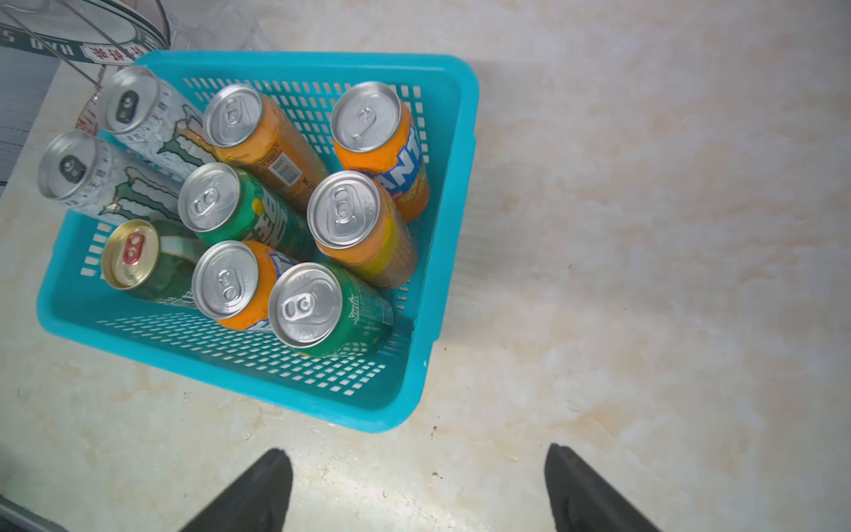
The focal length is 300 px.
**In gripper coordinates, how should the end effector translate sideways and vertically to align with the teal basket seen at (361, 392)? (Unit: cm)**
Left by 4.3 centimeters, then down by 7.4 centimeters

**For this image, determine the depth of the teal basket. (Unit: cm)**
Approx. 21.4 centimeters

